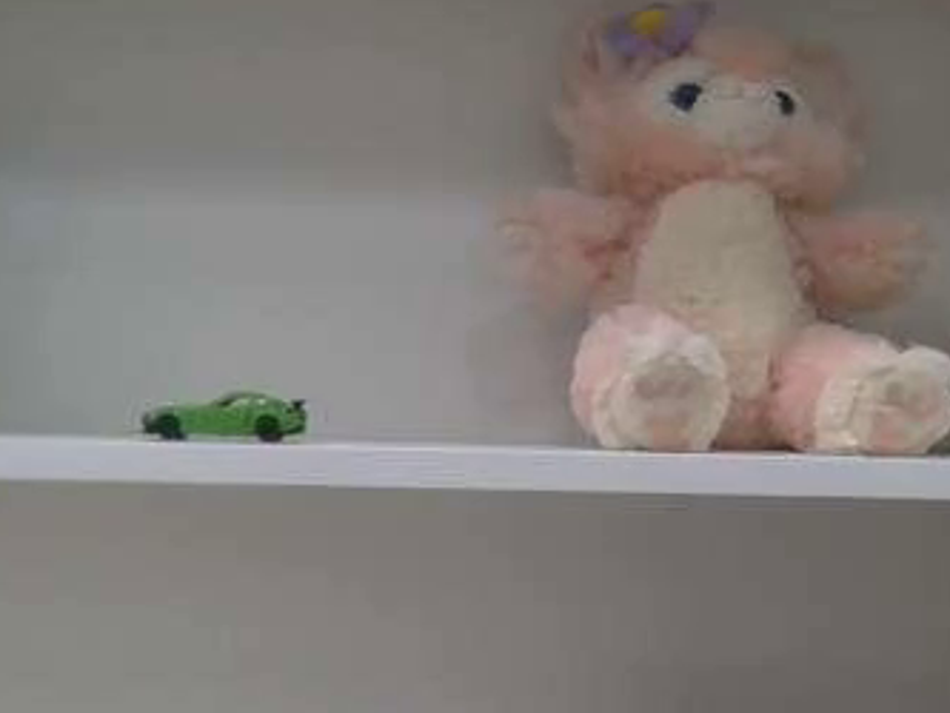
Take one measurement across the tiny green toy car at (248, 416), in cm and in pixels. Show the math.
Actual size ≈ 8.1 cm
Edges: (144, 416), (306, 416)
Apparent size = 306 - 144 = 162 px
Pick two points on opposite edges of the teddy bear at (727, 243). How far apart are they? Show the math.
Actual size ≈ 19.4 cm
Edges: (540, 288), (862, 211)
Apparent size = sqrt((862 - 540)^2 + (288 - 211)^2) = 331 px
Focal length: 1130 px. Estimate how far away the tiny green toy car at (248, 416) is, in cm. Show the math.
Depth = focal length * actual size / apparent size = 1130 * 8.1 / 162 = 56.5 cm
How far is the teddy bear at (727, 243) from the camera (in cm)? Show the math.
Depth = focal length * actual size / apparent size = 1130 * 19.4 / 331 = 66.2 cm
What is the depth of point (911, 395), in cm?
54.9
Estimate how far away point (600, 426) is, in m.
0.55
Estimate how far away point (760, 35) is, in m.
0.65
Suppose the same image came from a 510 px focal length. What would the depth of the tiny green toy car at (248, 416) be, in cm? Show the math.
Depth = focal length * actual size / apparent size = 510 * 8.1 / 162 = 25.5 cm
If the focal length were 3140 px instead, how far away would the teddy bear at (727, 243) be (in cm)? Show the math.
Depth = focal length * actual size / apparent size = 3140 * 19.4 / 331 = 184.0 cm
